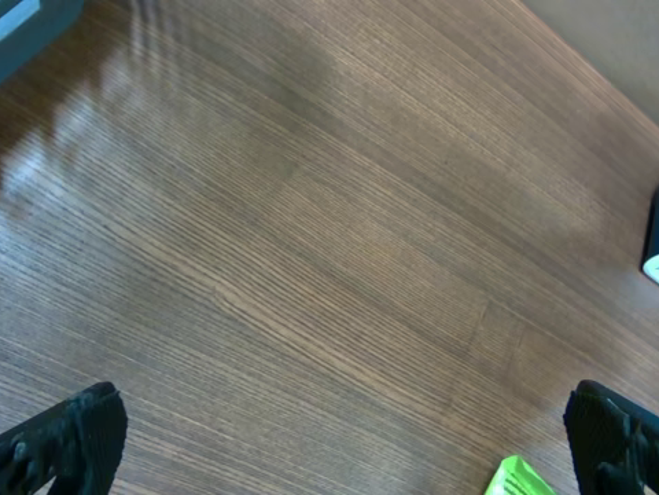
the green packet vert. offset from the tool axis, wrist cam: down 17.0 centimeters
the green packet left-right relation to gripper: right
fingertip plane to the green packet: 11.2 centimeters
